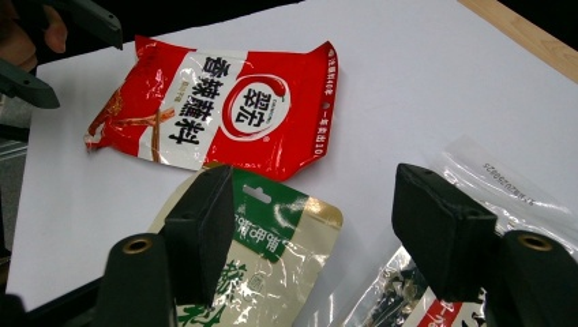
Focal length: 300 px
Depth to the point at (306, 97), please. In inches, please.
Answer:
That's 10.8 inches.
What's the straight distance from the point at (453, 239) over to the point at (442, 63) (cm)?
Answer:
My estimate is 29.6 centimetres.
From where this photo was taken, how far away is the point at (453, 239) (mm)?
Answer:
The camera is 70 millimetres from the point at (453, 239).
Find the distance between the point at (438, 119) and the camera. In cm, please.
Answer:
Around 26.7 centimetres.
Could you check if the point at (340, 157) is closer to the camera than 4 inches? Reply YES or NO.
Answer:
NO
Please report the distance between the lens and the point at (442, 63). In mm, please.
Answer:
About 309 millimetres.
